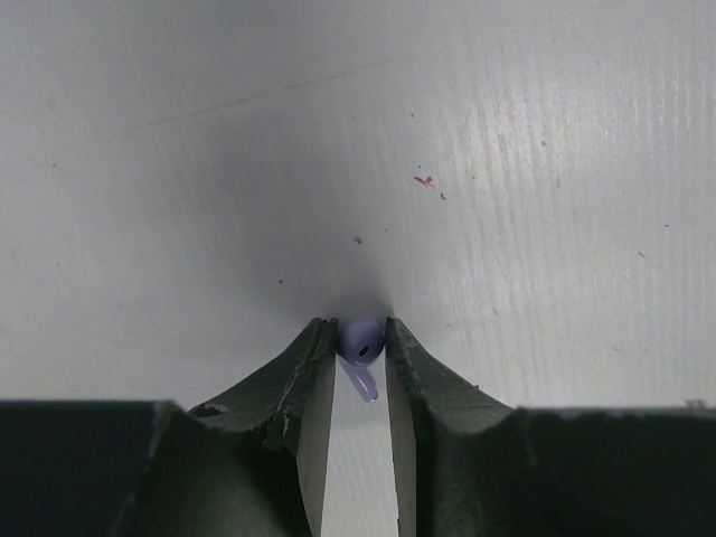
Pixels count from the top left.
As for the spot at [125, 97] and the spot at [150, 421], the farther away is the spot at [125, 97].
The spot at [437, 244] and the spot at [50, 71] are 5 inches apart.
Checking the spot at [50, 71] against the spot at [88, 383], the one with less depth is the spot at [50, 71].
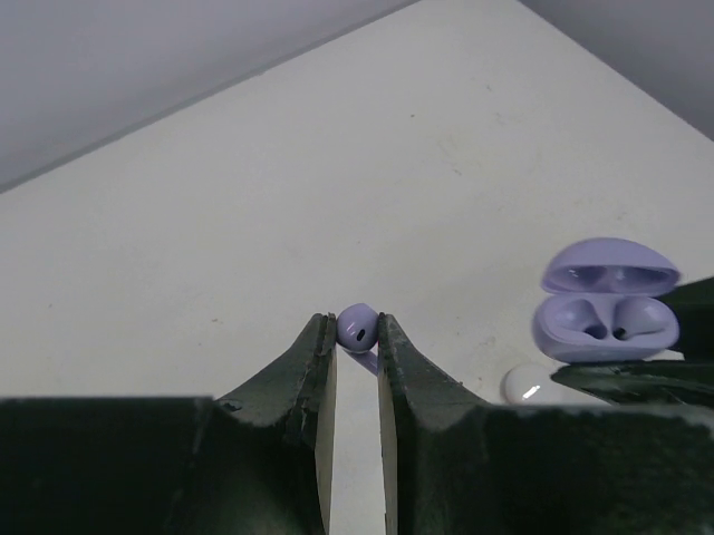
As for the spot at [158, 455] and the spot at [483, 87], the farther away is the spot at [483, 87].
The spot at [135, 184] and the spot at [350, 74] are 12 inches apart.
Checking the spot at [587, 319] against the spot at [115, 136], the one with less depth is the spot at [587, 319].
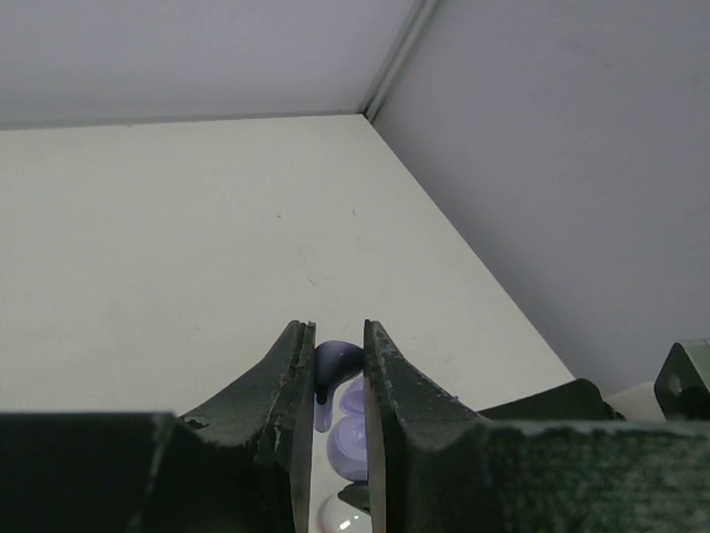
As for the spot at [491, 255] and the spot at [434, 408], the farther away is the spot at [491, 255].
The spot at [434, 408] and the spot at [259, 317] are 18 inches apart.
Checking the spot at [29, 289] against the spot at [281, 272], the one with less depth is the spot at [29, 289].
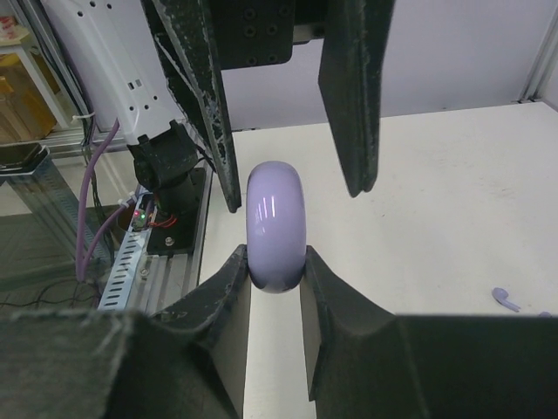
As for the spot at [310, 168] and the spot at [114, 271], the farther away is the spot at [310, 168].
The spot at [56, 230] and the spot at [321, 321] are 42 inches apart.
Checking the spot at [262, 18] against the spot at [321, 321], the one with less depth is the spot at [321, 321].
